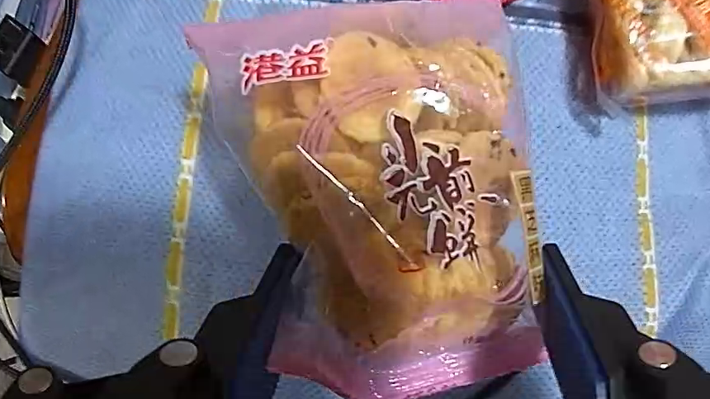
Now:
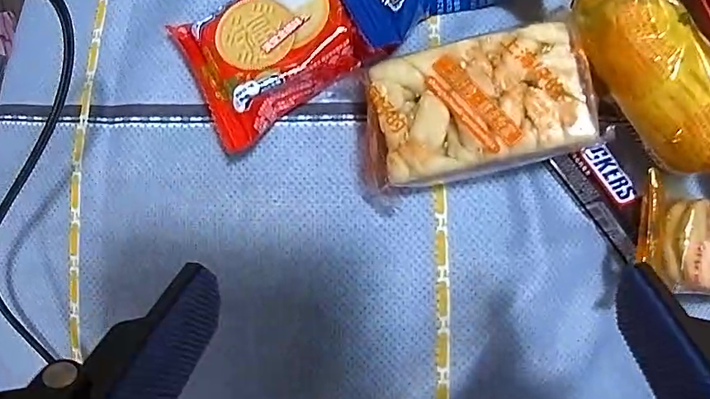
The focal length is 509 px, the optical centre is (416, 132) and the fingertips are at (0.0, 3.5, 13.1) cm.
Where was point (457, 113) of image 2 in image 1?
[695, 26]
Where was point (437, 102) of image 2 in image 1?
[676, 12]
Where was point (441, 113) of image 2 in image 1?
[680, 23]
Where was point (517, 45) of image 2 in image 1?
out of view
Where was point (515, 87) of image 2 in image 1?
out of view
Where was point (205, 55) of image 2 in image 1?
out of view
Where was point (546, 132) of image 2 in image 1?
out of view
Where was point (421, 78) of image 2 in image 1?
out of view
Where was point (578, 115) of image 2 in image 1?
out of view
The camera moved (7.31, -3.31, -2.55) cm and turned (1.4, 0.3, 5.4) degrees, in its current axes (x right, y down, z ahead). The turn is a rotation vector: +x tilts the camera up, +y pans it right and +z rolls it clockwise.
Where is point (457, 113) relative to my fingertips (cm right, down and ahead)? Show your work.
Match in image 1: (695, 26)
Lens distortion: too large to triangulate
Estimated depth ≈ 17.5 cm
Right of the camera = (x - centre x) · depth / focal length = (457 - 416) · 17.5 / 509 = 1.4 cm
Down from the camera = (y - centre y) · depth / focal length = (113 - 132) · 17.5 / 509 = -0.7 cm
From the fingertips = (right, down, depth) - fingertips = (1.4, -0.7, 17.5) - (0.0, 3.5, 13.1) = (1.4, -4.2, 4.4) cm
Between the fingers? no
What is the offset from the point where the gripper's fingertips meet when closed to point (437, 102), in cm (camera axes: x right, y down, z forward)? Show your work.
Match in image 1: (676, 12)
Lens distortion: too large to triangulate
Estimated depth ≈ 17.6 cm
Right of the camera = (x - centre x) · depth / focal length = (437 - 416) · 17.6 / 509 = 0.7 cm
Down from the camera = (y - centre y) · depth / focal length = (102 - 132) · 17.6 / 509 = -1.0 cm
From the fingertips = (right, down, depth) - fingertips = (0.7, -1.0, 17.6) - (0.0, 3.5, 13.1) = (0.7, -4.5, 4.5) cm
Between the fingers? no
